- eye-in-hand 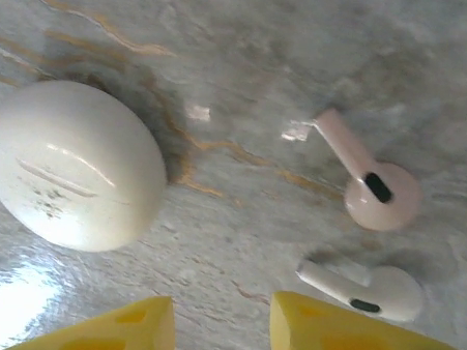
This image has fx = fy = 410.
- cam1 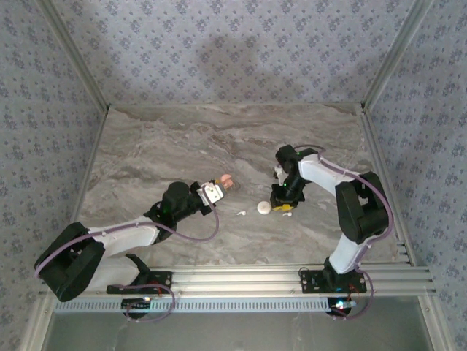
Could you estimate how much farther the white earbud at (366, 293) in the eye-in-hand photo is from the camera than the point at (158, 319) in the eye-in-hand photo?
1.3 inches

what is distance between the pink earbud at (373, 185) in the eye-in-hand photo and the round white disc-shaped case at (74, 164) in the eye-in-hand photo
2.8 inches

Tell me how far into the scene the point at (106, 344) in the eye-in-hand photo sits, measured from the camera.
2.8 inches

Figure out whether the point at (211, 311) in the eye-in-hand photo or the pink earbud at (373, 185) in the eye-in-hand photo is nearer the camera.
the pink earbud at (373, 185) in the eye-in-hand photo

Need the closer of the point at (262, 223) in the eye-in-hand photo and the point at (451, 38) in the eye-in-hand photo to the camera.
the point at (451, 38) in the eye-in-hand photo

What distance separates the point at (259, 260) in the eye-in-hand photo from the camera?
5.0 inches

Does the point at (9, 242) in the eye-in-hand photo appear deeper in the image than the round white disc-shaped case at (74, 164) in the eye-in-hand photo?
yes

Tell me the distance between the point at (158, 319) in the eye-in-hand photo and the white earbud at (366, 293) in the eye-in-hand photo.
2.4 inches

